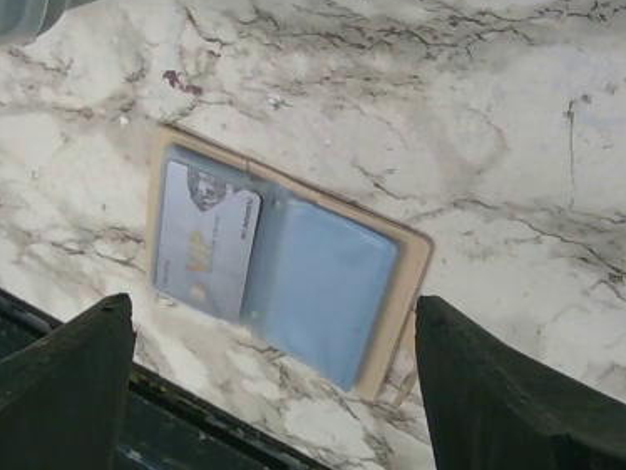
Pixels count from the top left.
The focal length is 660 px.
What is the distance between the grey card seen at (203, 233) and the blue card seen at (328, 288), measured point to point? Roughly is fine.
Answer: The actual distance between the grey card seen at (203, 233) and the blue card seen at (328, 288) is close to 74 mm.
Which is the closer of the two, point (200, 311) or the blue card seen at (328, 288)?
Answer: Of point (200, 311) and the blue card seen at (328, 288), the lower depth value goes to the blue card seen at (328, 288).
Does point (200, 462) lie beyond 200 mm of the camera? (yes/no)
Answer: yes
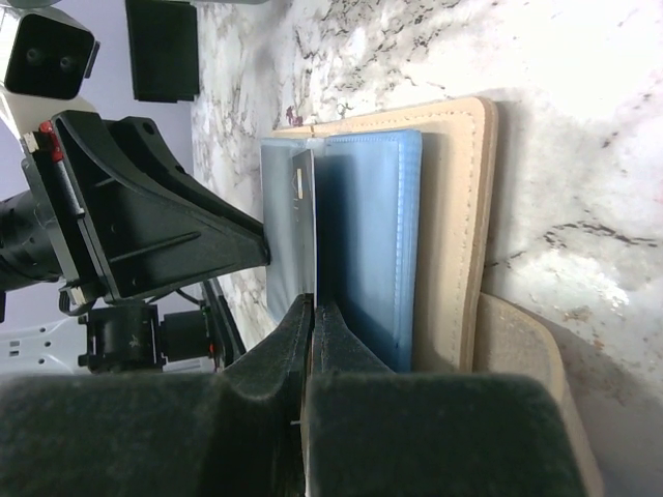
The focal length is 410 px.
What is the distance between point (87, 91) and the black card holder seen at (161, 48), measured point to point? Roughly is fine.
Answer: The actual distance between point (87, 91) and the black card holder seen at (161, 48) is close to 229 mm.
Which is the closer of the two, point (299, 353) or the black card holder seen at (161, 48)?
Answer: Of point (299, 353) and the black card holder seen at (161, 48), the lower depth value goes to point (299, 353).
Does point (357, 80) lie beyond 200 mm of the camera? (yes/no)
Answer: no
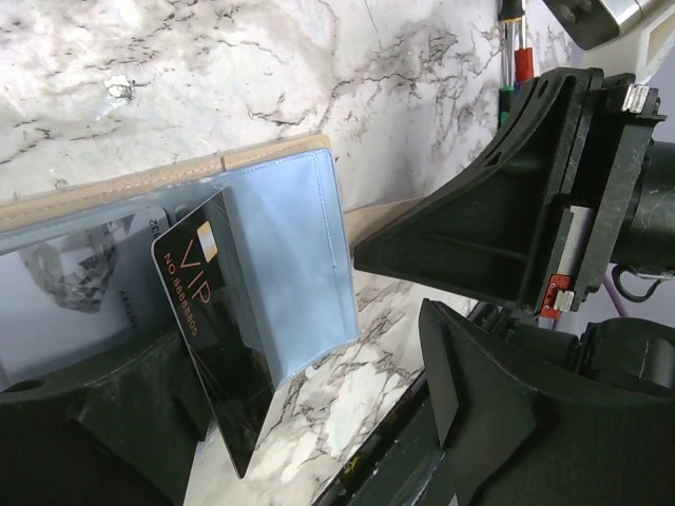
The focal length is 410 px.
What is the distance between the dark grey card seen at (212, 317) and the light blue card seen at (286, 254), measured point to point? Roughly is fine.
Answer: The actual distance between the dark grey card seen at (212, 317) and the light blue card seen at (286, 254) is close to 49 mm.
Which is the closer of the two, the dark grey card seen at (212, 317) or point (53, 471)?
Answer: Of the dark grey card seen at (212, 317) and point (53, 471), the lower depth value goes to point (53, 471).
Does point (358, 171) lie beyond 380 mm of the camera? (yes/no)
Answer: no
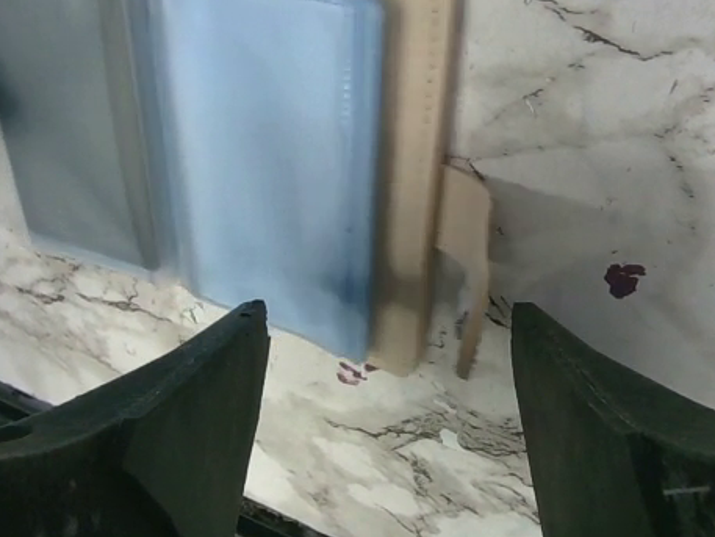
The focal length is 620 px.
What is the distance between point (559, 71) and the blue card seen at (265, 154), measured point to point? Roughly is fine.
Answer: The actual distance between point (559, 71) and the blue card seen at (265, 154) is close to 73 mm.
Which is the closer of the two, point (559, 71) or the blue card seen at (265, 154)?
Answer: Of point (559, 71) and the blue card seen at (265, 154), the lower depth value goes to point (559, 71).
Does point (534, 97) lie beyond 300 mm of the camera? (yes/no)
Answer: no
